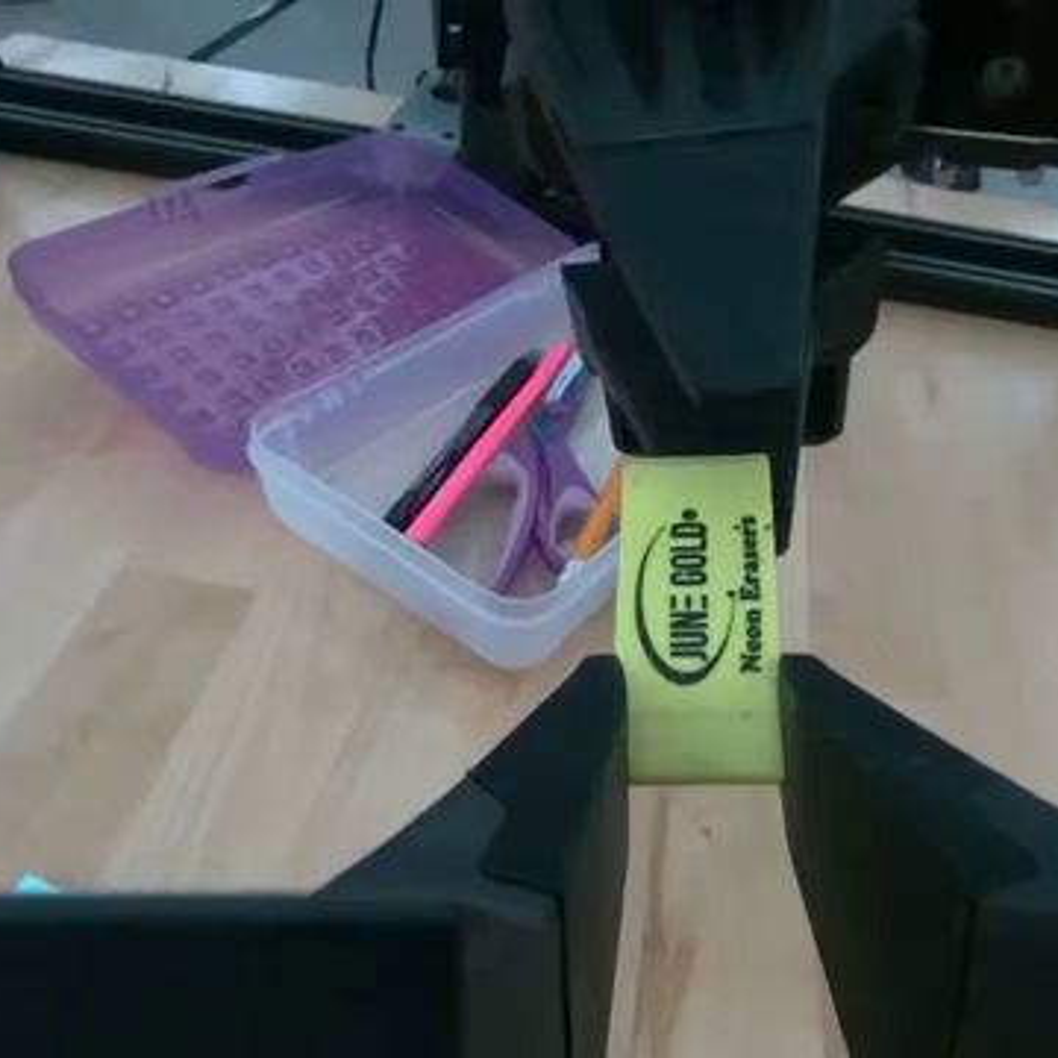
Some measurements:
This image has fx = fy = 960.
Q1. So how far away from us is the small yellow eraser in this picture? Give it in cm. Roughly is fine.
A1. around 11cm

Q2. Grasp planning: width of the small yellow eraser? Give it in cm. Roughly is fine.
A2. around 2cm

